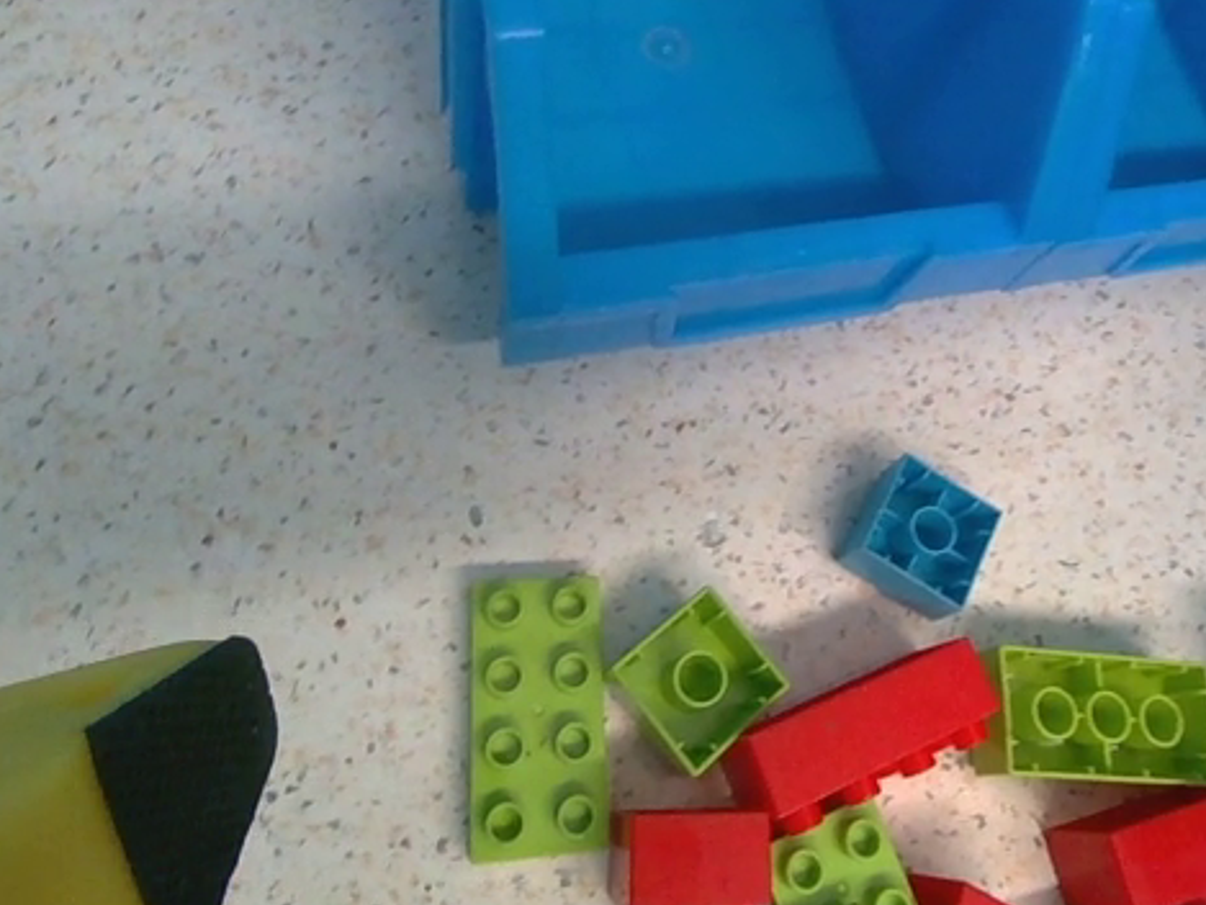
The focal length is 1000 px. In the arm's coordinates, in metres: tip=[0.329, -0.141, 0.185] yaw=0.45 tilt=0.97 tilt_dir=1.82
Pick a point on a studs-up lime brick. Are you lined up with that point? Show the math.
Studs-up lime brick: at (536, 628)
Going straight down, the gripper lands at: (552, 779)
Error right in the picture ≈ -0.007 m
Error up in the picture ≈ 0.033 m
Picture right, in the arm's axes = (cos(yaw), sin(yaw)) = (cos(0.45), sin(0.45)) = (0.900, 0.435)
Picture up, in the arm's axes = (-sin(yaw), cos(yaw)) = (-0.435, 0.900)
Move = error right * picture right + error up * picture up = -0.007 * (0.900, 0.435) + 0.033 * (-0.435, 0.900) = (-0.021, 0.027) m
New position = tip + move = (0.329, -0.141) + (-0.021, 0.027) = (0.308, -0.114) m
Distance to move = sqrt((-0.021)^2 + 0.027^2) = 0.034 m
Lined up (within 0.02 m)? 0.034 >= 0.02, so no
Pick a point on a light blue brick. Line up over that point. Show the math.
Light blue brick: at (919, 543)
Going straight down, the gripper lands at: (552, 779)
Error right in the picture ≈ 0.090 m
Error up in the picture ≈ 0.058 m
Picture right, in the arm's axes = (cos(yaw), sin(yaw)) = (cos(0.45), sin(0.45)) = (0.900, 0.435)
Picture up, in the arm's axes = (-sin(yaw), cos(yaw)) = (-0.435, 0.900)
Move = error right * picture right + error up * picture up = 0.090 * (0.900, 0.435) + 0.058 * (-0.435, 0.900) = (0.056, 0.091) m
New position = tip + move = (0.329, -0.141) + (0.056, 0.091) = (0.385, -0.050) m
Distance to move = sqrt(0.056^2 + 0.091^2) = 0.107 m
Already lined up (within 0.02 m)? 0.107 >= 0.02, so no
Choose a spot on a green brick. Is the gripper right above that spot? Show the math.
Green brick: at (1083, 716)
Going straight down, the gripper lands at: (552, 779)
Error right in the picture ≈ 0.135 m
Error up in the picture ≈ 0.017 m
Picture right, in the arm's axes = (cos(yaw), sin(yaw)) = (cos(0.45), sin(0.45)) = (0.900, 0.435)
Picture up, in the arm's axes = (-sin(yaw), cos(yaw)) = (-0.435, 0.900)
Move = error right * picture right + error up * picture up = 0.135 * (0.900, 0.435) + 0.017 * (-0.435, 0.900) = (0.114, 0.074) m
New position = tip + move = (0.329, -0.141) + (0.114, 0.074) = (0.443, -0.067) m
Distance to move = sqrt(0.114^2 + 0.074^2) = 0.136 m
Lined up (within 0.02 m)? 0.136 >= 0.02, so no
